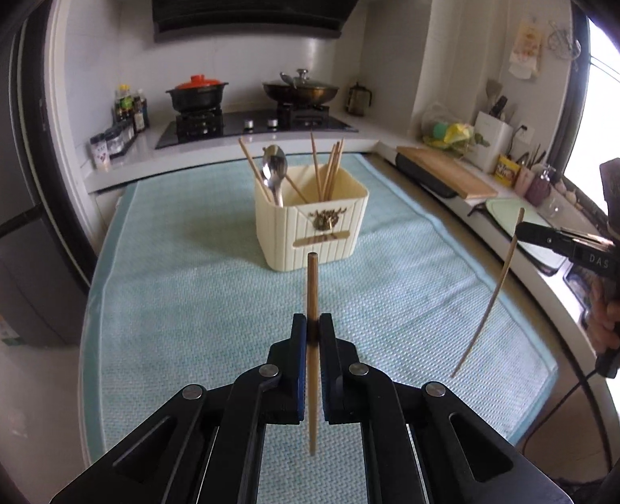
Query: In this picture, how far from the camera is the stove @ column 255, row 124? No need to be exact.
Result: About 84 cm.
Query: Give the depth of the spot at pixel column 100, row 282 relative to the camera. No need to be exact.
Result: About 33 cm.
Query: Compute the depth difference, the spot at pixel column 158, row 120 minus the pale blue mat @ column 191, row 296. No need to be exact.
Result: About 58 cm.
Query: How far off is the cream ribbed utensil holder @ column 312, row 224 from whoever took this picture? No need to be exact.
Result: About 36 cm.
Query: Is the chopstick @ column 313, row 281 nearer the camera than the lidded wok @ column 300, row 90, or is it the reverse?
Result: The chopstick.
Query: How far off is the red-lidded pot @ column 197, row 92 from whoever took this picture? No need to be exact.
Result: About 69 cm.
Query: From where the camera stands, is the spoon @ column 274, row 168 or the spot at pixel column 136, row 330 closer?
Result: The spot at pixel column 136, row 330.
